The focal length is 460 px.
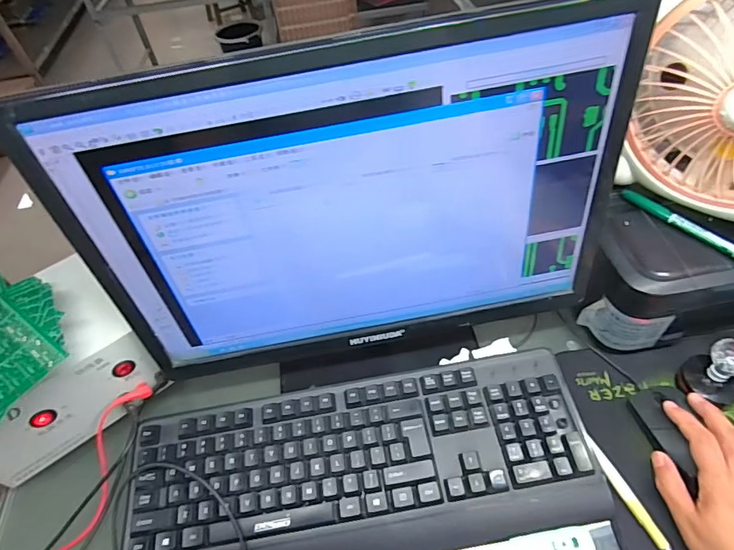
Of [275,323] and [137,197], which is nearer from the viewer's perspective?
[137,197]

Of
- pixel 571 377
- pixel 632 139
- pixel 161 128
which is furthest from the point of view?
pixel 571 377

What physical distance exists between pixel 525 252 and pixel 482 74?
176 millimetres

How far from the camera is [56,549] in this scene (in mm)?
427

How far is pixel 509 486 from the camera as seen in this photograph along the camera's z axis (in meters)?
0.414

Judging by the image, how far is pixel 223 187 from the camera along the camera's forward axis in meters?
0.332

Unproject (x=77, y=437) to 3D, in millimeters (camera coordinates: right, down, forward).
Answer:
(-301, 169, 477)

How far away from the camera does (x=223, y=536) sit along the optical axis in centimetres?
40.7

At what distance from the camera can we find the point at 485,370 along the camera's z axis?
1.545ft

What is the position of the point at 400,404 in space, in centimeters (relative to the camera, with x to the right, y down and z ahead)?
(3.3, 12.8, 45.4)

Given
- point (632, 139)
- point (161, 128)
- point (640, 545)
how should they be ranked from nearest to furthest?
1. point (161, 128)
2. point (640, 545)
3. point (632, 139)

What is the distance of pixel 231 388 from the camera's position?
1.856 feet

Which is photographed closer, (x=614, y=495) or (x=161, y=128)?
(x=161, y=128)

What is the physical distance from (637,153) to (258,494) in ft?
1.593

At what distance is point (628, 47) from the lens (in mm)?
309

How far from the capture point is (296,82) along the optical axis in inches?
11.73

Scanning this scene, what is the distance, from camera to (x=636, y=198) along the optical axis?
1.560 ft

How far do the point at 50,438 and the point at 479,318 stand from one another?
1.488 ft

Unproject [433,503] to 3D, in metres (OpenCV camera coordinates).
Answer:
(0.059, 0.203, 0.411)

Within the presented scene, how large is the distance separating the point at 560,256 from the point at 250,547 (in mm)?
384

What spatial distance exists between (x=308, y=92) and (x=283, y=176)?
65 mm

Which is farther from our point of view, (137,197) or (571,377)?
(571,377)

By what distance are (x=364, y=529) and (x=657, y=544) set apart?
24.8 centimetres
